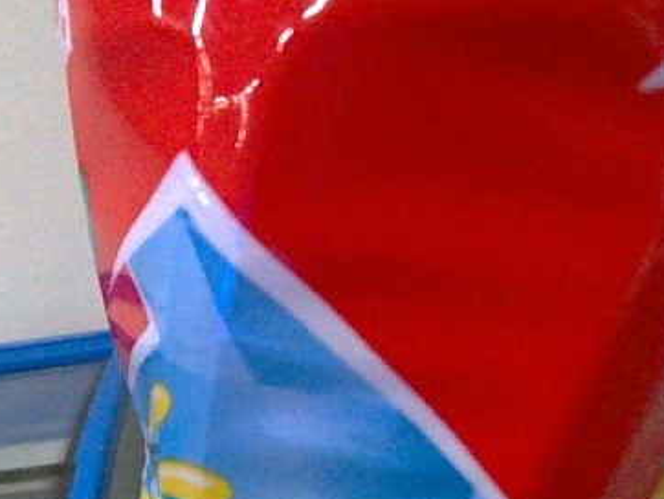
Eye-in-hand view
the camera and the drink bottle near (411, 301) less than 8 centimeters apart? Yep.
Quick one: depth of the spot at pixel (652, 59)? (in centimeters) About 6.0 centimeters.
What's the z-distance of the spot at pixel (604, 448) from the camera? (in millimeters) About 62 millimeters.
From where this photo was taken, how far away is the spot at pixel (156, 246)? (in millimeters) About 64 millimeters.
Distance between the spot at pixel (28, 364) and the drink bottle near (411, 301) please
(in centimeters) About 89.1 centimeters.
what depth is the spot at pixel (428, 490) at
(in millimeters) About 62 millimeters.
